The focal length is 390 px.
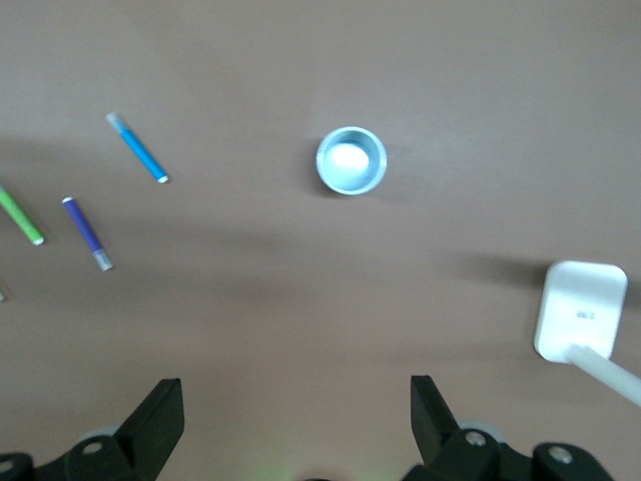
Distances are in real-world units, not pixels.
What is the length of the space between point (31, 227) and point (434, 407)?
733 mm

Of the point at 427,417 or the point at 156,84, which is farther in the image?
the point at 156,84

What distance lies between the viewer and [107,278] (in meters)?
0.655

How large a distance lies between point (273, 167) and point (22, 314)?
511 millimetres

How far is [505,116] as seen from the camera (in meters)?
0.593

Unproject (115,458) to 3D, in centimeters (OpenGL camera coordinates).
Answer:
(-5.3, -5.6, -9.9)

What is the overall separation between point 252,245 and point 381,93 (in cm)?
31.3

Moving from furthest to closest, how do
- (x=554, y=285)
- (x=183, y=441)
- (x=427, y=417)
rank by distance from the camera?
(x=183, y=441) → (x=554, y=285) → (x=427, y=417)

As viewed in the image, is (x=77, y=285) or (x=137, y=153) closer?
(x=137, y=153)

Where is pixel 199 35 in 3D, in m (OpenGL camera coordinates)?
(-0.188, 0.316, -0.588)

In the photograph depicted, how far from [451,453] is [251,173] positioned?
565mm

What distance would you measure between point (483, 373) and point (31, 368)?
0.796 m

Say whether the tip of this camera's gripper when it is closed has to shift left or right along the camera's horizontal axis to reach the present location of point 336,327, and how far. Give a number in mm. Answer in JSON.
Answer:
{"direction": "right", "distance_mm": 33}

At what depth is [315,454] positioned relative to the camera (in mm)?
696

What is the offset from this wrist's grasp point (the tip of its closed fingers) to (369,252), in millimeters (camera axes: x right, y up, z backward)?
(86, 43, -470)

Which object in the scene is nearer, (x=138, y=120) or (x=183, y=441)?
(x=138, y=120)

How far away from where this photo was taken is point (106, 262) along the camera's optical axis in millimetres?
643

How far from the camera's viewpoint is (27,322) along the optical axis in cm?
67.1

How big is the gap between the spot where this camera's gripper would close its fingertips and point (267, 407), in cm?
57.6

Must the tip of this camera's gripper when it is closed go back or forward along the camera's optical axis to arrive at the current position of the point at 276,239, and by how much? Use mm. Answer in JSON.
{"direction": "forward", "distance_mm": 471}

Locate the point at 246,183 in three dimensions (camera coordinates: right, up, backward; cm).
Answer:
(-12.2, 9.3, -62.2)

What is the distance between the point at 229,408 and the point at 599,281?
0.656 metres

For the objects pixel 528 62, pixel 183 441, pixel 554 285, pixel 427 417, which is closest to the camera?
pixel 427 417

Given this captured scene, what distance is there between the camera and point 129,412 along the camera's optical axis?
695 mm

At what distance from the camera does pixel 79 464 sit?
9.6 cm

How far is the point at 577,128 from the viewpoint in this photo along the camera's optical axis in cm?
59.2

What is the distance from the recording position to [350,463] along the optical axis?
69.7 cm
